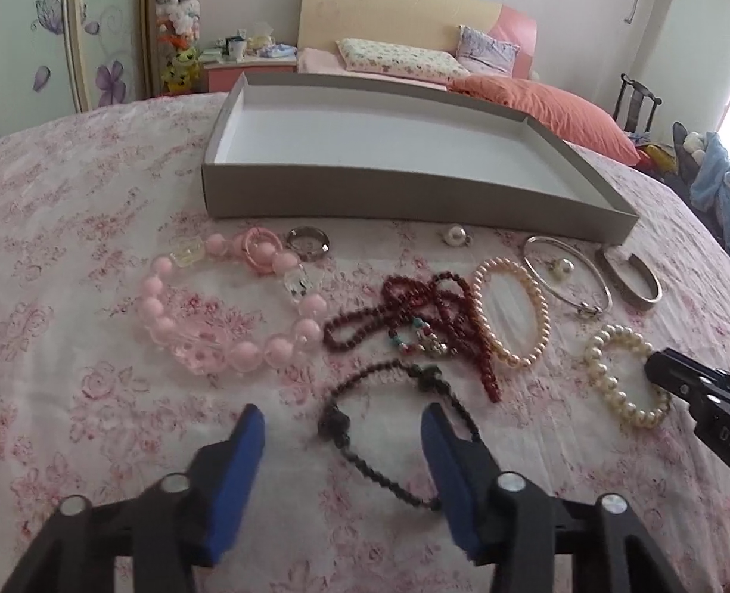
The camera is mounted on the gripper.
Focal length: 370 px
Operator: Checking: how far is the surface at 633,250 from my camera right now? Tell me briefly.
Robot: I'd estimate 0.275m.
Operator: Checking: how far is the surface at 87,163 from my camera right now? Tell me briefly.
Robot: I'd estimate 0.226m.
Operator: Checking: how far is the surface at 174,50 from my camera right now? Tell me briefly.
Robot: I'd estimate 1.457m.
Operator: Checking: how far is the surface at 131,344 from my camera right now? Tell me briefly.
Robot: I'd estimate 0.132m.
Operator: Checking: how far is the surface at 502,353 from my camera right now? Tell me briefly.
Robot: I'd estimate 0.158m.
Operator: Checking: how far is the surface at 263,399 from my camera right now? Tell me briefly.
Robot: I'd estimate 0.129m.
